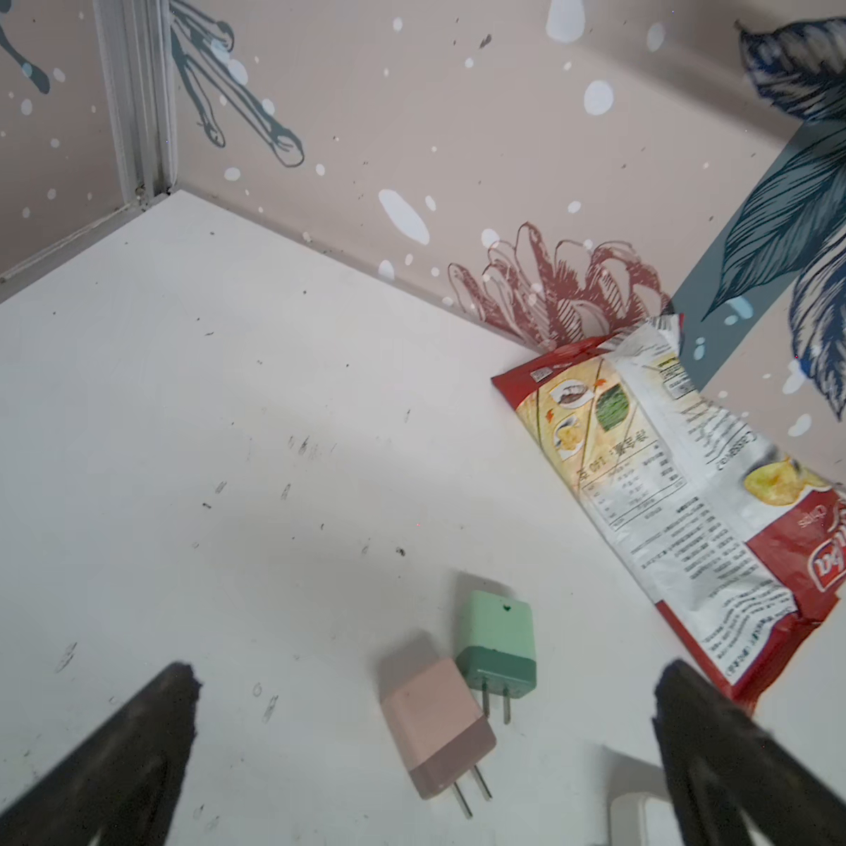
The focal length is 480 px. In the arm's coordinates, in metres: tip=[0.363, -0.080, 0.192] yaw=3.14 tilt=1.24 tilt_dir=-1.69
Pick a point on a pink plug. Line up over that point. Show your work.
Pink plug: pixel (437, 720)
Spot straight below the gripper: (295, 804)
Error right in the image ≈ 0.060 m
Error up in the image ≈ 0.029 m
Image right, in the arm's axes = (cos(yaw), sin(yaw)) = (cos(3.14), sin(3.14)) = (-1.000, 0.002)
Image up, in the arm's axes = (-sin(yaw), cos(yaw)) = (-0.002, -1.000)
Move = error right × image right + error up × image up = 0.060 × (-1.000, 0.002) + 0.029 × (-0.002, -1.000) = (-0.060, -0.029) m
Goal = tip + move = (0.363, -0.080) + (-0.060, -0.029) = (0.303, -0.109) m
Distance to move = √((-0.060)² + (-0.029)²) = 0.067 m
Lined up before moving (within 0.02 m)? 0.067 ≥ 0.02, so no
